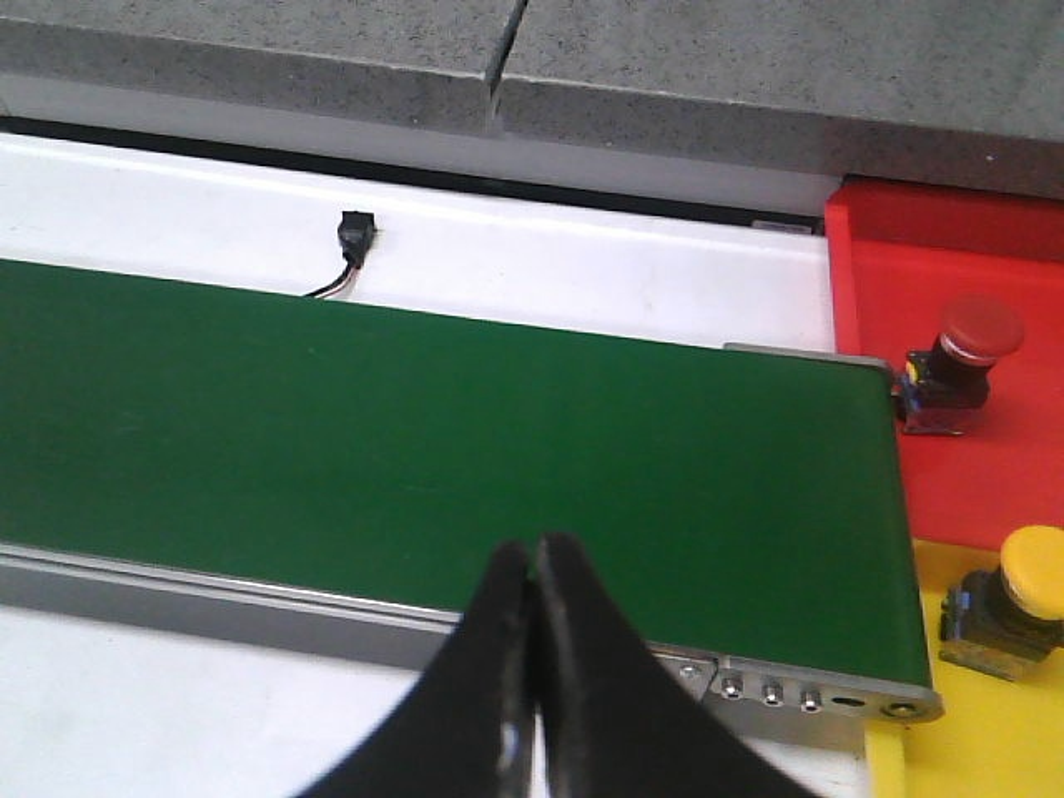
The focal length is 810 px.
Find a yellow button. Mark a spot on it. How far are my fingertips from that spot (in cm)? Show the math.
Where the fingertips would meet: pixel (542, 603), depth: about 11.7 cm
Yellow button: pixel (1033, 552), depth: about 31.2 cm
Forward = object depth - fingertip depth = 31.2 - 11.7 = 19.5 cm
Right of the fingertips: about 18.7 cm
Down from the fingertips: about 3.3 cm
Total distance = sqrt(forward^2 + right^2 + down^2) = sqrt(19.5^2 + 18.7^2 + 3.3^2) = 27.2 cm
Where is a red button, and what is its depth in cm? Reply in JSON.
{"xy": [981, 325], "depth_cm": 37.8}
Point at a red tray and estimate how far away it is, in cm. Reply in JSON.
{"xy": [915, 248], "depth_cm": 51.2}
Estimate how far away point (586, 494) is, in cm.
33.2
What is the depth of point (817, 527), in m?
0.32
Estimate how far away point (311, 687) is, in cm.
35.2
